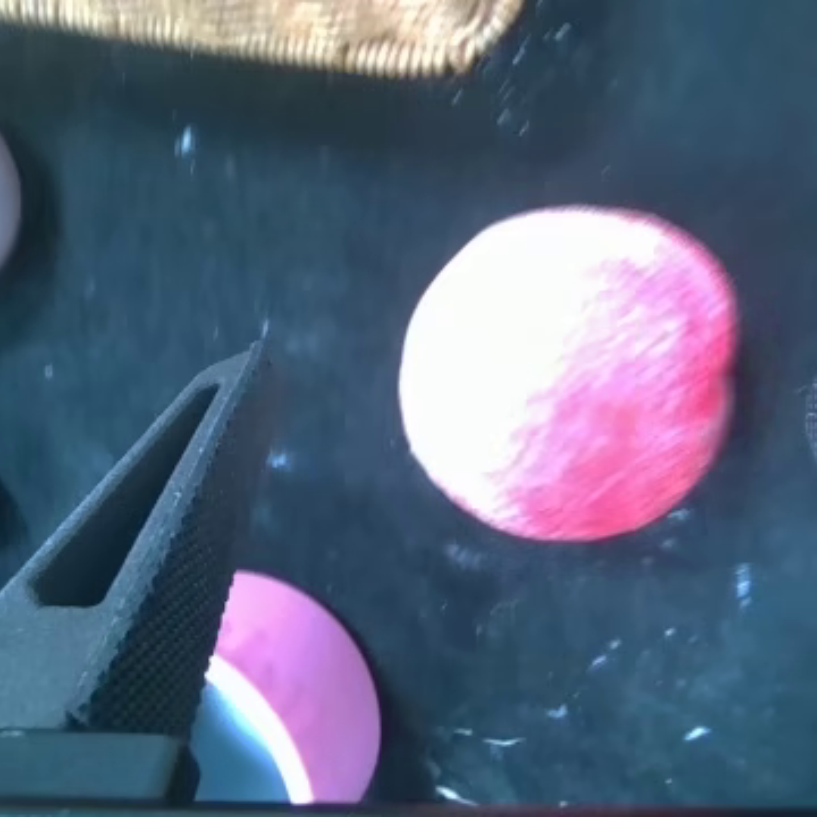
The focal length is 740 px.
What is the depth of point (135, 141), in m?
0.207
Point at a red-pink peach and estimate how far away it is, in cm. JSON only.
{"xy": [570, 375], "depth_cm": 12.1}
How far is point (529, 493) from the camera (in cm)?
13.1
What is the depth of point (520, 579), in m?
0.193
